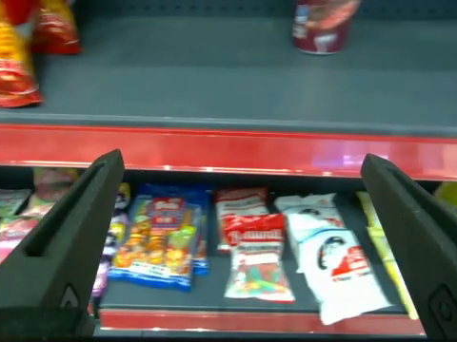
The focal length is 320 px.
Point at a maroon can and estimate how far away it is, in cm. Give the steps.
Pixel: (322, 18)
Edge pixels: (293, 27), (348, 27)
Span in the image = 348 − 293 = 55 px
True span ≈ 6.3 cm
Distance = focal length × true span ÷ span in the image = 320 × 6.3 ÷ 55 = 36.7 cm
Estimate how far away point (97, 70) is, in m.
0.355
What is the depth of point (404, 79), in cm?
33.7
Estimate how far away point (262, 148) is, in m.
0.274
